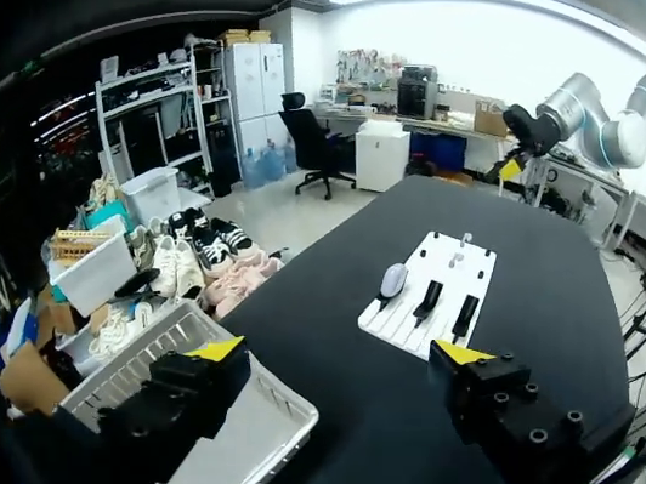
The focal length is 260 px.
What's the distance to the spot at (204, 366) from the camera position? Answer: About 7.2 cm.
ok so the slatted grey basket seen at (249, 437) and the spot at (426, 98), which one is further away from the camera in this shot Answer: The spot at (426, 98).
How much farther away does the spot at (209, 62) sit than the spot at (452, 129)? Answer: About 38.5 cm.
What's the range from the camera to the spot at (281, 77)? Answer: About 304.7 cm.
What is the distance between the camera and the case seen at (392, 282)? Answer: About 35.0 cm.
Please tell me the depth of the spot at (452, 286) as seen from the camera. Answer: About 38.7 cm.
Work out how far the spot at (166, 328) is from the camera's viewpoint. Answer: About 29.3 cm.
